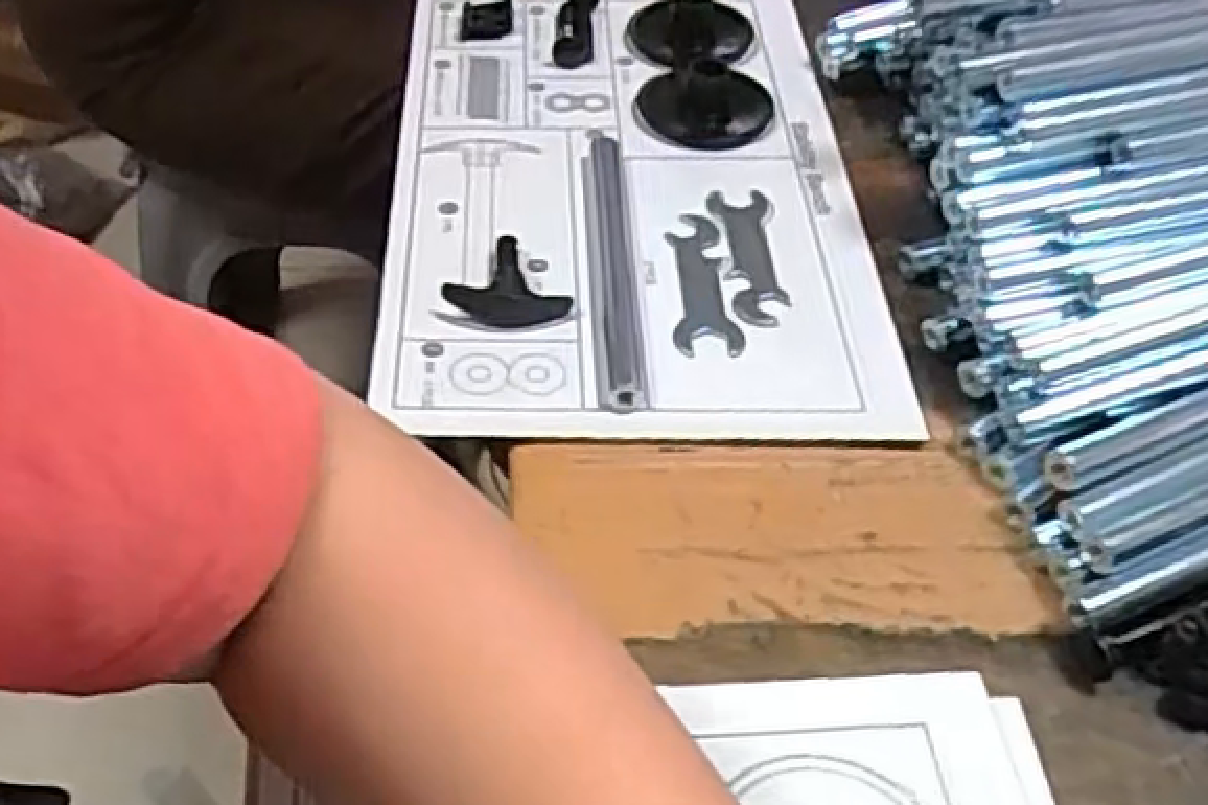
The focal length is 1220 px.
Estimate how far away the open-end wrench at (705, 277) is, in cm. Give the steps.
Edge pixels: (682, 215), (692, 356)
Physical size across the line of sight: about 6.4 cm
Apparent size = sqrt((692 - 682)^2 + (356 - 215)^2) = 141 px
Depth = focal length * physical size / apparent size = 1220 * 6.4 / 141 = 55.4 cm
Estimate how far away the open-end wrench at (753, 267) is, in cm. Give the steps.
Edge pixels: (750, 192), (776, 326)
Physical size across the line of sight: about 6.2 cm
Apparent size = sqrt((776 - 750)^2 + (326 - 192)^2) = 136 px
Depth = focal length * physical size / apparent size = 1220 * 6.2 / 136 = 55.6 cm
